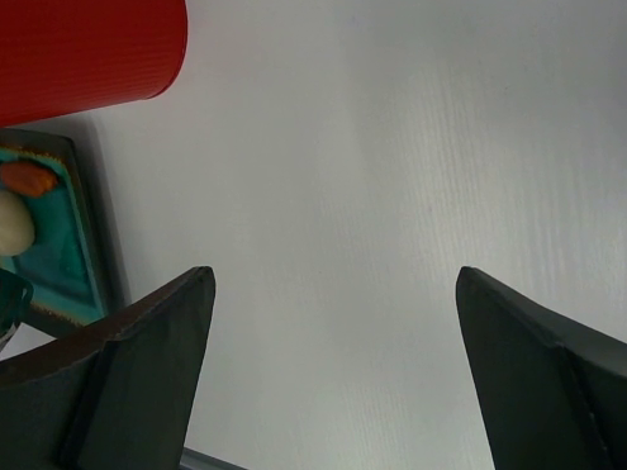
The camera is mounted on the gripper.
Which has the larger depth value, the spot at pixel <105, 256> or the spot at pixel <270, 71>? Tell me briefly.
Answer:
Looks like the spot at pixel <105, 256>.
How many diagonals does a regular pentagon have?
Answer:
Five diagonals
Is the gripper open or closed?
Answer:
The gripper is open, with a wide gap between its two dark fingers.
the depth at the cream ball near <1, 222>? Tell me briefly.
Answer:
Maybe 0.433 m.
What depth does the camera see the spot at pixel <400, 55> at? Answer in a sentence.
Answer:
I'd say 0.225 m.
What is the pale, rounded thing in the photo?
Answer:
It is a smooth cream-coloured object shaped like a ball or an egg, partly cut off by the edge of the photo.
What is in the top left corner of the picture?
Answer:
It is part of a large red object with a ridged surface and a rounded edge.
